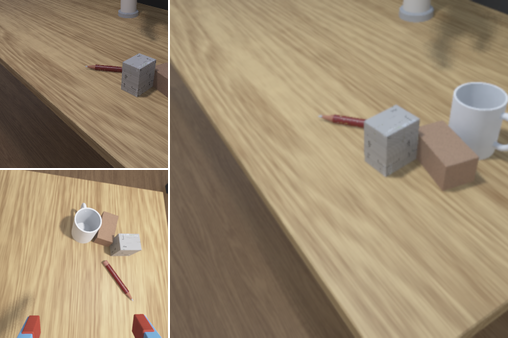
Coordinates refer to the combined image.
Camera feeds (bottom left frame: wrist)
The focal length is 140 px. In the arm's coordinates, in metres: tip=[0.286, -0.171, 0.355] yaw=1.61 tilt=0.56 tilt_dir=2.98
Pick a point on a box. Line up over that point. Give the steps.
Box: at (125, 244)
Spot straight below the gripper: (66, 300)
Gap right in the picture ≈ 0.163 m
Gap up in the picture ≈ 0.152 m
Picture right, in the arm's axes = (cos(yaw), sin(yaw)) = (cos(1.61), sin(1.61)) = (-0.039, 0.999)
Picture up, in the arm's axes = (-sin(yaw), cos(yaw)) = (-0.999, -0.039)
Move = gap right · picture right + gap up · picture up = 0.163 · (-0.039, 0.999) + 0.152 · (-0.999, -0.039) = (-0.158, 0.157) m
Goal = tip + move = (0.286, -0.171) + (-0.158, 0.157) = (0.128, -0.014) m
Length of the move = √((-0.158)² + 0.157²) = 0.223 m
Lined up already (within 0.02 m)? 0.223 ≥ 0.02, so no
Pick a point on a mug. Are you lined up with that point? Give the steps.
Mug: at (86, 223)
Spot straight below the gripper: (66, 300)
Gap right in the picture ≈ 0.064 m
Gap up in the picture ≈ 0.251 m
Picture right, in the arm's axes = (cos(yaw), sin(yaw)) = (cos(1.61), sin(1.61)) = (-0.039, 0.999)
Picture up, in the arm's axes = (-sin(yaw), cos(yaw)) = (-0.999, -0.039)
Move = gap right · picture right + gap up · picture up = 0.064 · (-0.039, 0.999) + 0.251 · (-0.999, -0.039) = (-0.253, 0.054) m
Goal = tip + move = (0.286, -0.171) + (-0.253, 0.054) = (0.033, -0.117) m
Length of the move = √((-0.253)² + 0.054²) = 0.259 m
Lined up (within 0.02 m)? 0.259 ≥ 0.02, so no
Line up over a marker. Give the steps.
Marker: at (117, 278)
Spot straight below the gripper: (66, 300)
Gap right in the picture ≈ 0.156 m
Gap up in the picture ≈ 0.060 m
Picture right, in the arm's axes = (cos(yaw), sin(yaw)) = (cos(1.61), sin(1.61)) = (-0.039, 0.999)
Picture up, in the arm's axes = (-sin(yaw), cos(yaw)) = (-0.999, -0.039)
Move = gap right · picture right + gap up · picture up = 0.156 · (-0.039, 0.999) + 0.060 · (-0.999, -0.039) = (-0.066, 0.154) m
Goal = tip + move = (0.286, -0.171) + (-0.066, 0.154) = (0.220, -0.017) m
Length of the move = √((-0.066)² + 0.154²) = 0.168 m
Lined up already (within 0.02 m)? 0.168 ≥ 0.02, so no
